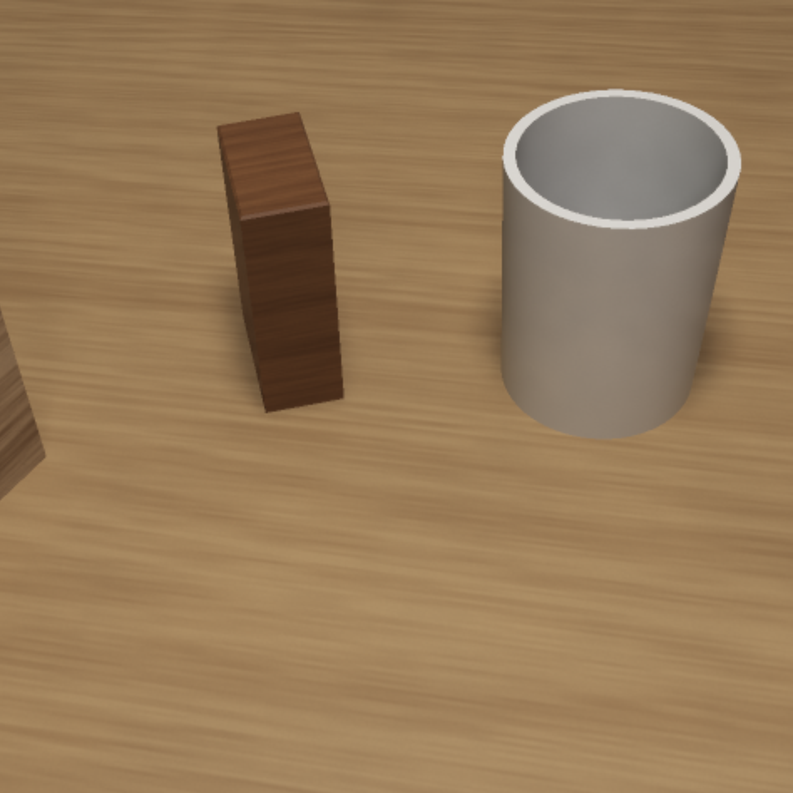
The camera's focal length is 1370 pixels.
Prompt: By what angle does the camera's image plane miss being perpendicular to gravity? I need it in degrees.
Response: 44

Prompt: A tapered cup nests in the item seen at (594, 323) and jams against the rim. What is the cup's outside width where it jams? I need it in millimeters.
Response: 53

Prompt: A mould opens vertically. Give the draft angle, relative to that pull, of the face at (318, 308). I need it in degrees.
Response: 0

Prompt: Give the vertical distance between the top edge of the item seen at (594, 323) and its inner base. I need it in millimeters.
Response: 75

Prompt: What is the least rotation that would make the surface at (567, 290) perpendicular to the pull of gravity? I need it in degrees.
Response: 89

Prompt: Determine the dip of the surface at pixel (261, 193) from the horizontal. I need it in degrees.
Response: 0

